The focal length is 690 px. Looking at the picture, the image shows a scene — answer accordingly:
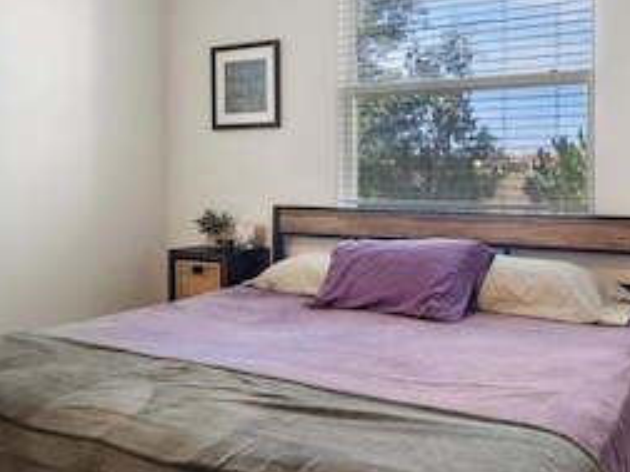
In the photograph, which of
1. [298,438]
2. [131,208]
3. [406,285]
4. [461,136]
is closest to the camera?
[298,438]

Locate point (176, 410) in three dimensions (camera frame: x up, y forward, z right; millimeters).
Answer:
(-382, 1610, -308)

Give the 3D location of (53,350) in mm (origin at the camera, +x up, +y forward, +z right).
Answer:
(-326, 2109, -764)

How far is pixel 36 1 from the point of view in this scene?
11.4 ft

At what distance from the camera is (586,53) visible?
2.98 meters

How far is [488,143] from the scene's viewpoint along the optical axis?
3268mm

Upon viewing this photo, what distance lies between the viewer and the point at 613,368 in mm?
1973

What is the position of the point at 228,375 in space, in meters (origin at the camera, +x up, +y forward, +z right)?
(-0.36, 1.88, -0.22)

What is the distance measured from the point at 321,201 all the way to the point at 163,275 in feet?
4.02

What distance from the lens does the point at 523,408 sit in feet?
5.26

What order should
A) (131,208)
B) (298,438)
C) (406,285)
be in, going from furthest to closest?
(131,208) → (406,285) → (298,438)

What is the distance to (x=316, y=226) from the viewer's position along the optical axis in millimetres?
3670

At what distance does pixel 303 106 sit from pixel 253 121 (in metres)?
0.34

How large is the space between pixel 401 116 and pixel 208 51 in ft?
4.30

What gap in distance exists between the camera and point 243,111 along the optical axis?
13.0 ft

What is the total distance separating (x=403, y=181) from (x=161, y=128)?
5.39 ft

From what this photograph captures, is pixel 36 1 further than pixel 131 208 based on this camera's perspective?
No

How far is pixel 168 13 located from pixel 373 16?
4.63 ft

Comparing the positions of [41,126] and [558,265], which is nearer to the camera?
[558,265]

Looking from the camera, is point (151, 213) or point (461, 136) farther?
point (151, 213)

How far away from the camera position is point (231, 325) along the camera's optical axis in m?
2.57

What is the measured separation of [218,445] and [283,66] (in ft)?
8.94

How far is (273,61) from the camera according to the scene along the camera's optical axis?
12.5 ft
